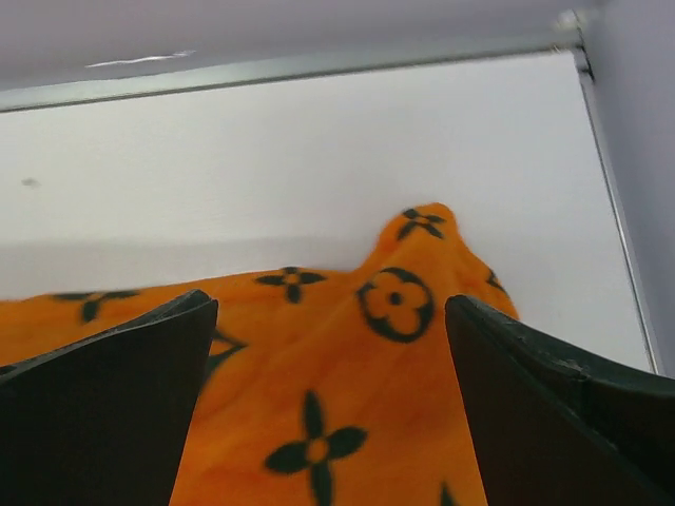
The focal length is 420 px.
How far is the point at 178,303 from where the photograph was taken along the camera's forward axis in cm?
12.8

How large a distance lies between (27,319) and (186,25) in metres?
0.29

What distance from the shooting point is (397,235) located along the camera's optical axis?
395mm

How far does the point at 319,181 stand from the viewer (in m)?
0.42

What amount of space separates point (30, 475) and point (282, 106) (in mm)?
401

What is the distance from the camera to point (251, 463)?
1.099 feet

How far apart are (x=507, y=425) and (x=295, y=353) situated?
0.27 meters

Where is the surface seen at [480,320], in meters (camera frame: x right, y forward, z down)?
(0.041, 0.117, 0.019)

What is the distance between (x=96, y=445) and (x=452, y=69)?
18.19 inches

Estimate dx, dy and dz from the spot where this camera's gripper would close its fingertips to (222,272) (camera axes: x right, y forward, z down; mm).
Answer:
(-103, 241, -1)

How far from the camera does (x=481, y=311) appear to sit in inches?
4.76

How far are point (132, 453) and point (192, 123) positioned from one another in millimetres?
364

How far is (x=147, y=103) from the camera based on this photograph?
0.40 m

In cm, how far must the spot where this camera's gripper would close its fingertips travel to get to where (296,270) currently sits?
24.6

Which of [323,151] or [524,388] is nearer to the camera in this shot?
[524,388]

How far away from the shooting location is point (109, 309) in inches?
14.18

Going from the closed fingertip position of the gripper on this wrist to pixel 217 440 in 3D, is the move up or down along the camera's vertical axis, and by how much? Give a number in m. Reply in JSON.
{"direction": "down", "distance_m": 0.131}

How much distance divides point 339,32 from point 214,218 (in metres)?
0.23

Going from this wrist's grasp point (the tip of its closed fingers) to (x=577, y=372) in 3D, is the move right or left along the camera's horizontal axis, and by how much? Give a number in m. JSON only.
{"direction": "right", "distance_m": 0.047}

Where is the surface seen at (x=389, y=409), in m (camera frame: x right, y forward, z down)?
(0.045, 0.347, 0.129)

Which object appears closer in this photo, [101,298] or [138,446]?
[138,446]

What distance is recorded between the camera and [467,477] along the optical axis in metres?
0.33

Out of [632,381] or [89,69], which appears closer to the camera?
[632,381]

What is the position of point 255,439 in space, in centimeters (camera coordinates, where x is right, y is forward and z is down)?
(-6.4, 33.9, 15.0)

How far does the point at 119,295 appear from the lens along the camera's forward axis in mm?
368
